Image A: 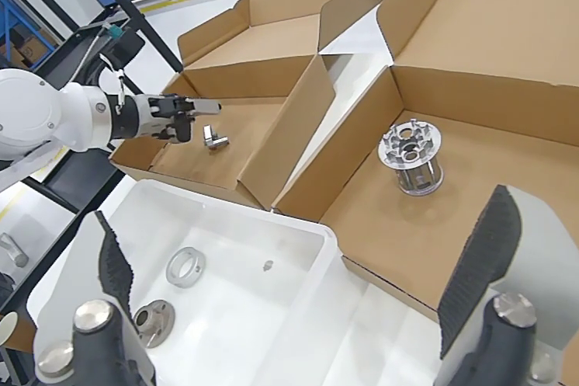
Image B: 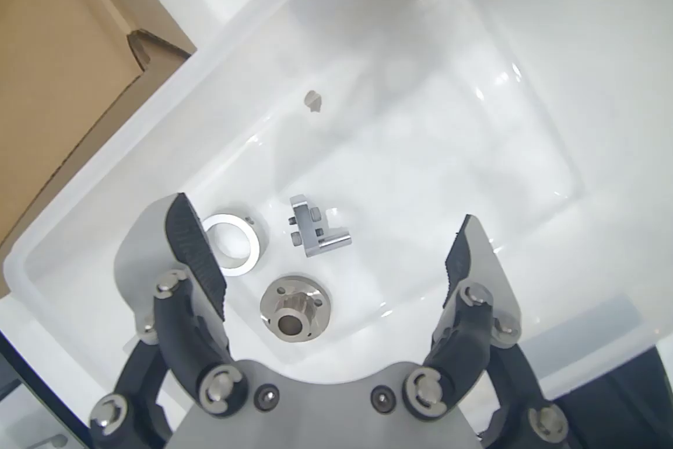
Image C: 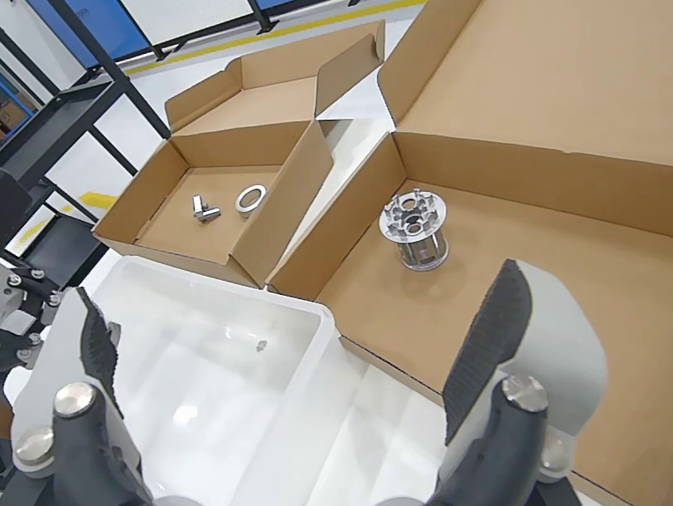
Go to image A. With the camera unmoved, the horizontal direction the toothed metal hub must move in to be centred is left.
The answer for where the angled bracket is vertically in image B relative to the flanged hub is up.
